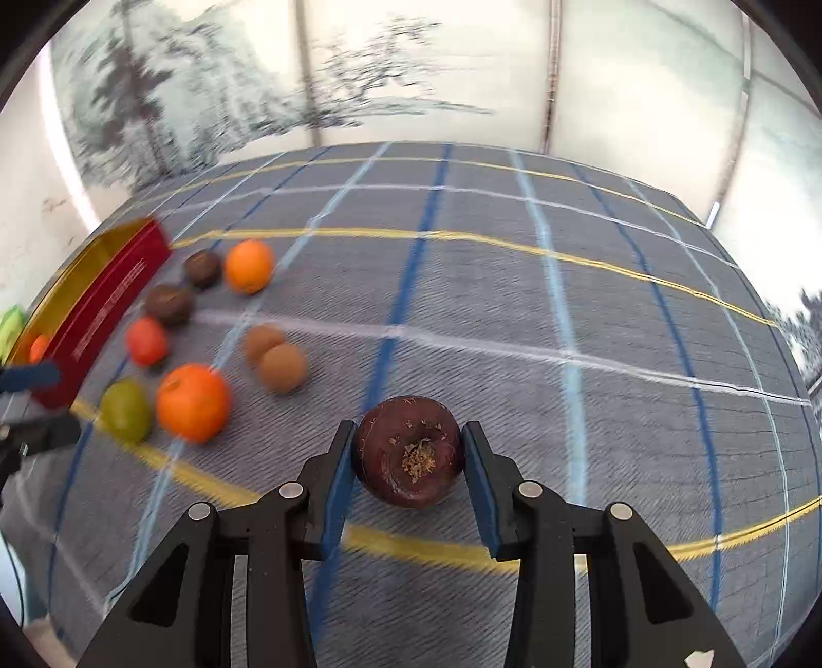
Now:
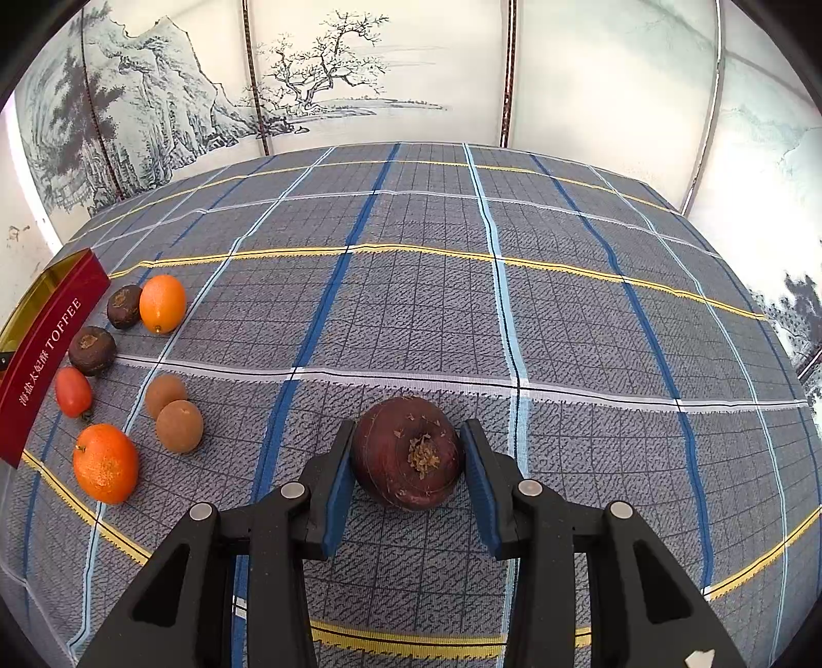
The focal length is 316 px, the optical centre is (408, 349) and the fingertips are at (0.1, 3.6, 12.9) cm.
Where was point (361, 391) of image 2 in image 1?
[450, 350]
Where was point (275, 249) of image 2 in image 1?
[352, 229]
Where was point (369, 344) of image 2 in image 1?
[452, 312]
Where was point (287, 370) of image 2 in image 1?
[384, 328]
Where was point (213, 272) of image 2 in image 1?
[292, 244]
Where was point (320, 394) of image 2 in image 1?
[416, 349]
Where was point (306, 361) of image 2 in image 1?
[401, 321]
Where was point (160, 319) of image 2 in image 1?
[253, 277]
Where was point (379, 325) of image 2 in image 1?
[457, 297]
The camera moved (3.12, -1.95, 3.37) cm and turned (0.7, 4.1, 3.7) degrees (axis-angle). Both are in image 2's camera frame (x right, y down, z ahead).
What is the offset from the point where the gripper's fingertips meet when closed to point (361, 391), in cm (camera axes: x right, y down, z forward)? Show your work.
Match in image 1: (450, 350)
Lens distortion: small
Without the rotation = (450, 350) rotated by (-0.7, -4.1, -3.7) degrees = (427, 352)
Parallax in x = 427 - 361 = 66 px
Pixels from centre = 427 - 408 = 19 px
Depth = (focal length · move right - pixels from centre · move ahead) / parallax = (316 · 3.12 - 19 · 3.37) / 66 = (985.92 - 64.03) / 66 = 921.89 / 66 = 14.0 cm
Right of the camera = (x - centre x) · depth / focal length = (361 - 408) · 14.0 / 316 = -2.1 cm
Down from the camera = (y - centre y) · depth / focal length = (391 - 349) · 14.0 / 316 = 1.9 cm
From the fingertips = (right, down, depth) - fingertips = (-2.1, 1.9, 14.0) - (0.1, 3.6, 12.9) = (-2.2, -1.7, 1.1) cm
Between the fingers? maybe
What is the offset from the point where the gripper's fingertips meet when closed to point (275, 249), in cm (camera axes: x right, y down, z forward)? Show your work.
Match in image 1: (352, 229)
Lens distortion: too large to triangulate
Depth ≈ 22.3 cm
Right of the camera ≈ -10.4 cm
Down from the camera ≈ -7.8 cm
From the fingertips = (right, down, depth) - fingertips = (-10.4, -7.8, 22.3) - (0.1, 3.6, 12.9) = (-10.5, -11.4, 9.4) cm
Between the fingers? no
